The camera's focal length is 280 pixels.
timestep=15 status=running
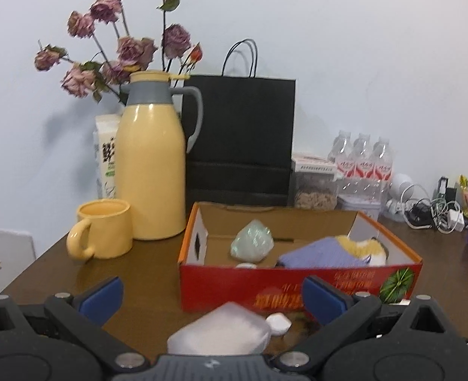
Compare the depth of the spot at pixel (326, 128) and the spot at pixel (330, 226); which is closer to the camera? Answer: The spot at pixel (330, 226).
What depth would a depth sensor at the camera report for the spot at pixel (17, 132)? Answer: 27.9 inches.
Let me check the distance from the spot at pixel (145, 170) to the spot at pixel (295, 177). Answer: 13.6 inches.
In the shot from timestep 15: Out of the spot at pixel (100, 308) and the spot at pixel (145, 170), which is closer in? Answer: The spot at pixel (100, 308).
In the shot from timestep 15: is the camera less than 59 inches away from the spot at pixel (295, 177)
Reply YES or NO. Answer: YES.
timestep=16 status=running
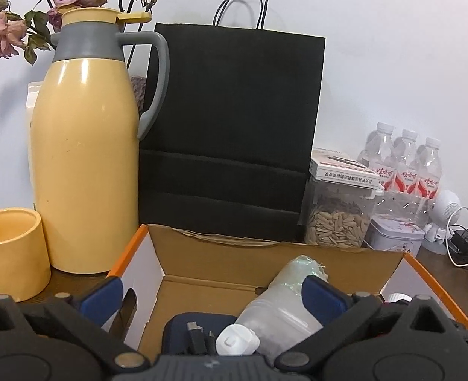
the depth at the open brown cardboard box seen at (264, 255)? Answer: 12.1 inches.
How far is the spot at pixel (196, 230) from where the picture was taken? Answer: 17.3 inches.
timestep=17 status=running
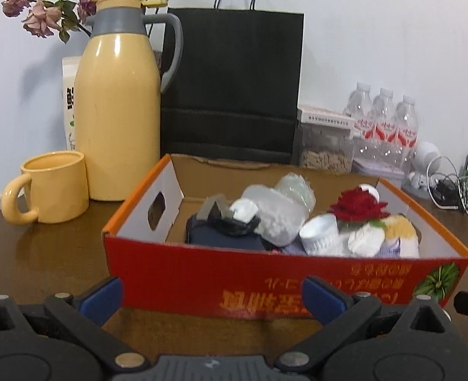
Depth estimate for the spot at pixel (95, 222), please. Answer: 13.3 inches.
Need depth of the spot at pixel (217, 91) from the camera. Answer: 19.4 inches.
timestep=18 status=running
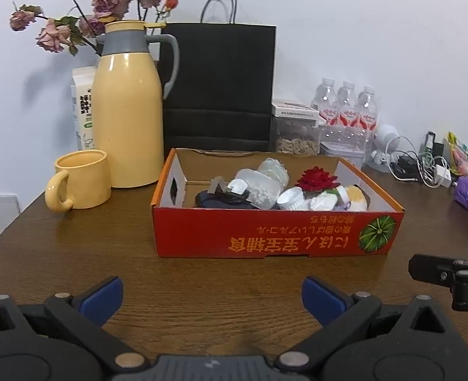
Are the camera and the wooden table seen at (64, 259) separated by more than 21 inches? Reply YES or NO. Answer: NO.
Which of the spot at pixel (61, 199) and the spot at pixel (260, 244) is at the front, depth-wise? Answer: The spot at pixel (260, 244).
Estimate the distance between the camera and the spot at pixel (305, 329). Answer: 9.6 inches.
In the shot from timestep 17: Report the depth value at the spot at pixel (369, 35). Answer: 20.8 inches.
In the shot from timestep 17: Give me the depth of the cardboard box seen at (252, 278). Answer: 7.5 inches.
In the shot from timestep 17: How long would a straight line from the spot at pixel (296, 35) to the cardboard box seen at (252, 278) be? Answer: 16.9 inches.
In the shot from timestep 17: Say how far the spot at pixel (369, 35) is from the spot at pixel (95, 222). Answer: 26.4 inches.
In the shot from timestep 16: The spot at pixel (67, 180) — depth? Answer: 10.4 inches.
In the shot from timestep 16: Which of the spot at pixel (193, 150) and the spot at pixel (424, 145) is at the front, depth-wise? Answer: The spot at pixel (193, 150).
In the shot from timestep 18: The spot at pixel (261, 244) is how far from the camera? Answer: 13.0 inches.
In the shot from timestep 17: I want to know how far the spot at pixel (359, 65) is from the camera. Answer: 21.9 inches.
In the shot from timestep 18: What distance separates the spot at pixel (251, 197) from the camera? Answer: 15.9 inches.
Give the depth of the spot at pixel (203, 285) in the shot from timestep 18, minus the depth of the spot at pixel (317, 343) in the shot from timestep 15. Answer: 8.9 inches.
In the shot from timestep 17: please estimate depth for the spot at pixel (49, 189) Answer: 11.9 inches.
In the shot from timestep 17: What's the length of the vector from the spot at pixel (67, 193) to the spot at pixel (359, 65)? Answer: 24.9 inches.
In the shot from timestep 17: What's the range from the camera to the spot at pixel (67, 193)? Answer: 12.7 inches.
